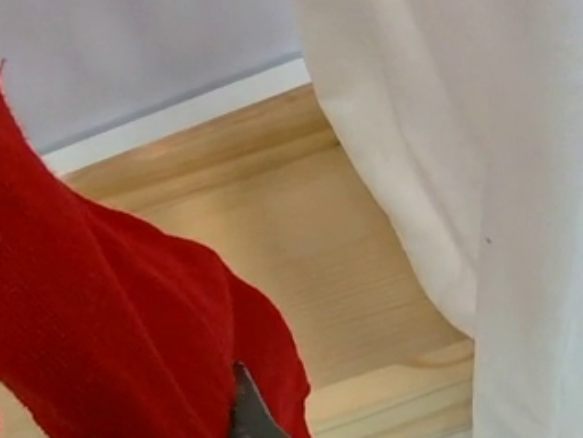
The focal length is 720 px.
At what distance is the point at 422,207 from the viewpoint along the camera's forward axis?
0.401 meters

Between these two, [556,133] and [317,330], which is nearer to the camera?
[556,133]

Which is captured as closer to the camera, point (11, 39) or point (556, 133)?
point (556, 133)

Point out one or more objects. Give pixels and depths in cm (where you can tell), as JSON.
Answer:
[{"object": "white cloth", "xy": [477, 120]}, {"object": "red sock", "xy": [35, 269], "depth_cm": 7.8}]

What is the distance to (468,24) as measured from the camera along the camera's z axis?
253 millimetres

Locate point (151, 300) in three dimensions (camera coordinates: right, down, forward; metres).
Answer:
(-0.021, 0.012, 0.107)

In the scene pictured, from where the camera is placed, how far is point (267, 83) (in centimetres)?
58.2

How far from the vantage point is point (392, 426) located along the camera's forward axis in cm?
33.5

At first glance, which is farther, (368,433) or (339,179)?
(339,179)

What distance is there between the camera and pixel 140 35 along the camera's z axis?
582 millimetres

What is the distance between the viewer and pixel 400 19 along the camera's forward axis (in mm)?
328

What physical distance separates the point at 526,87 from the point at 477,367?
0.137 metres

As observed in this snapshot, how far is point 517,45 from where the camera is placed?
0.181m

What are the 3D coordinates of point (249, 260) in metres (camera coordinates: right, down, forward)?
(-0.027, 0.026, 0.451)

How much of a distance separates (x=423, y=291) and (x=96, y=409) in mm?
335

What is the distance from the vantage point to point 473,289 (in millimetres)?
355

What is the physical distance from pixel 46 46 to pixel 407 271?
0.342 m

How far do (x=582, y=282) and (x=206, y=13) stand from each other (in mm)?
428
